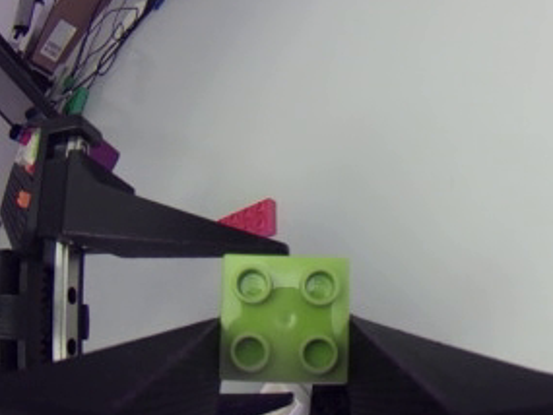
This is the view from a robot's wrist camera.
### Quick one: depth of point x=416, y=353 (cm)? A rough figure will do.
7 cm

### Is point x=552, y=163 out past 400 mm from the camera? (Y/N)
N

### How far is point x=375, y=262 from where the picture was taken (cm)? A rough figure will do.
29 cm

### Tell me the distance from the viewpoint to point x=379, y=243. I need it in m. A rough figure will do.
0.30 m

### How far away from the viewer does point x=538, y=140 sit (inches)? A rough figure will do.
10 in

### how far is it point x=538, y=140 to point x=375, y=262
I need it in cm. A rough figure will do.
14 cm

